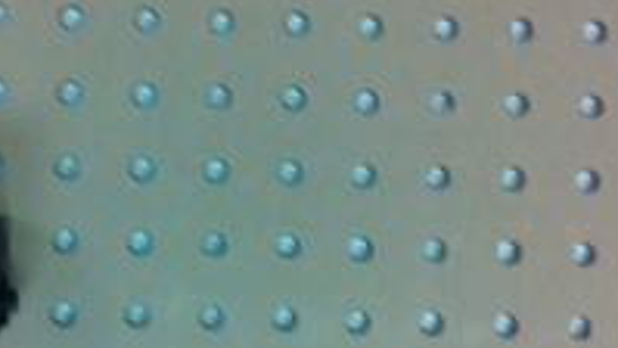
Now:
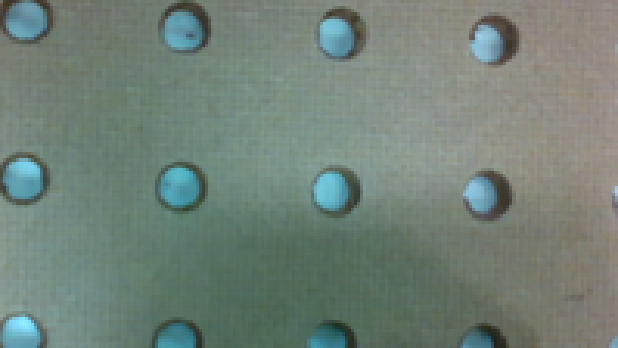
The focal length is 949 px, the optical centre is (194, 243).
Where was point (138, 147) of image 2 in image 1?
out of view
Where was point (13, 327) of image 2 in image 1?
out of view
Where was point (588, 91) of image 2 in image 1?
out of view
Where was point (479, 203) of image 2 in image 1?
out of view
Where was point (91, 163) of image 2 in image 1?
out of view
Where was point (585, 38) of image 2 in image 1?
out of view
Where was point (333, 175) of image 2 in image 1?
out of view
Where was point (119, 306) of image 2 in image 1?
out of view
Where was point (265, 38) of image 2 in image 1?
out of view
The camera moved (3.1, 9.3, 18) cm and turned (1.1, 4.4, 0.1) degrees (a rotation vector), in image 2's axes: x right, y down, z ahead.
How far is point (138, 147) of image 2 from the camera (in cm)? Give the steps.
In image 1: out of view, so can't triangulate
Estimated depth: about 15.3 cm
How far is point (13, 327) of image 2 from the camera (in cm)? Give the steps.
In image 1: out of view, so can't triangulate
Estimated depth: about 15.3 cm
